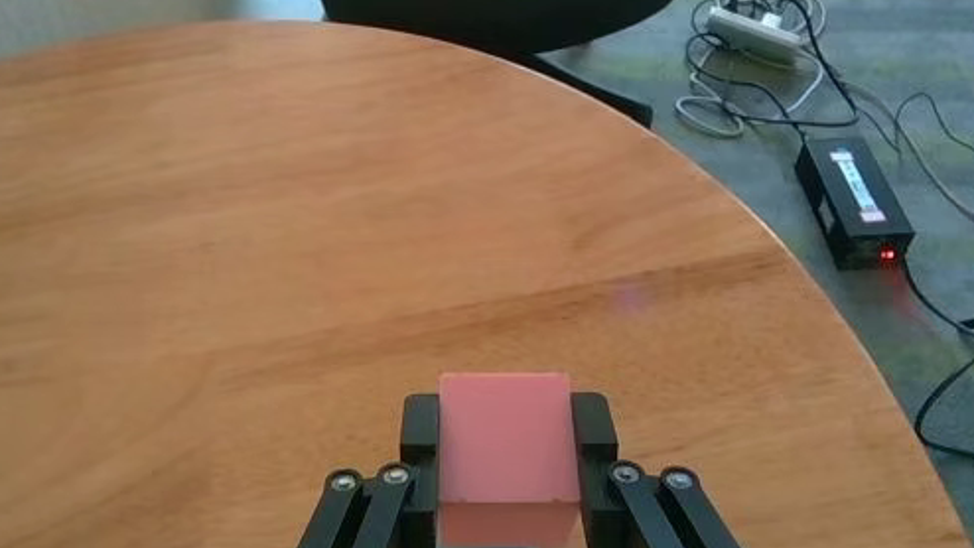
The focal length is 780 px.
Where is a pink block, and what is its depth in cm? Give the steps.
Location: (509, 454)
Edge pixels: (508, 375), (508, 545)
Apparent span = 545 - 375 = 170 px
Actual span ~ 3.6 cm
Distance from the camera = focal length * actual span / apparent span = 780 * 3.6 / 170 = 16.5 cm
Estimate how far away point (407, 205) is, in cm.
34.6
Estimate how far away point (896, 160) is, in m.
1.389
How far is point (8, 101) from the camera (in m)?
0.412
